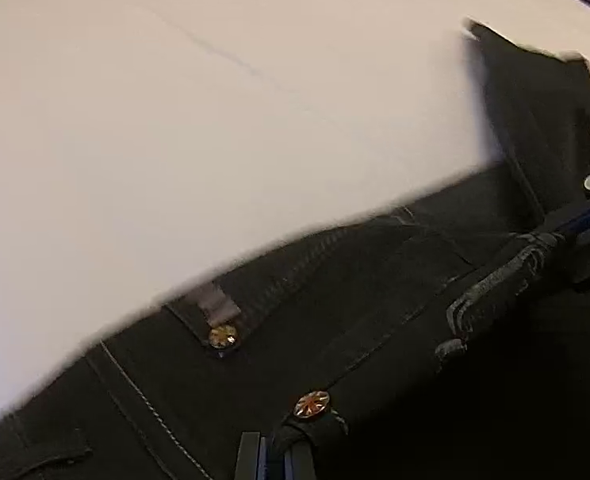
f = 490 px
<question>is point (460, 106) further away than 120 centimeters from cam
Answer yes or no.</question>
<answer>no</answer>
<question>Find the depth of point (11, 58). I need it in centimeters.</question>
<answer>around 61.2 centimeters</answer>
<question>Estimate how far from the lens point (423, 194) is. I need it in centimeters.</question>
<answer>around 38.3 centimeters</answer>
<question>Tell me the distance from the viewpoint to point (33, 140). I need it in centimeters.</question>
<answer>around 44.6 centimeters</answer>
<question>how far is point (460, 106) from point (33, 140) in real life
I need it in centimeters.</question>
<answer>around 43.6 centimeters</answer>
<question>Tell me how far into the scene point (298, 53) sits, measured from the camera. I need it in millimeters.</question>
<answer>around 567 millimeters</answer>
